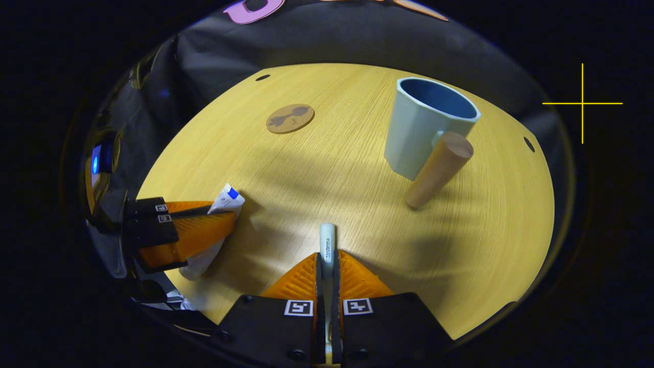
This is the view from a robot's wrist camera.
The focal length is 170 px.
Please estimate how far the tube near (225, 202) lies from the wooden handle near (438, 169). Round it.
19 cm.
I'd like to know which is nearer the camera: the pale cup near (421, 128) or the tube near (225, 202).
The pale cup.
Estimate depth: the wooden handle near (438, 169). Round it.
8 cm.
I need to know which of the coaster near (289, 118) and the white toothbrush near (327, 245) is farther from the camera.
The coaster.
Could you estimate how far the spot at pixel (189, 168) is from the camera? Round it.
26 cm.
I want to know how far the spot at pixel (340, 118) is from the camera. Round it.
24 cm.
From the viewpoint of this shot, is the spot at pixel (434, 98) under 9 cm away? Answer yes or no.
No.
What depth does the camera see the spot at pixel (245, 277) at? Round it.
15 cm.
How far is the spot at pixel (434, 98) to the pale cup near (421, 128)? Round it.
8 cm.
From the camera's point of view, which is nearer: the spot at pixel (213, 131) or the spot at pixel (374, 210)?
The spot at pixel (374, 210).
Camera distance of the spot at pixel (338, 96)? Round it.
28 cm.
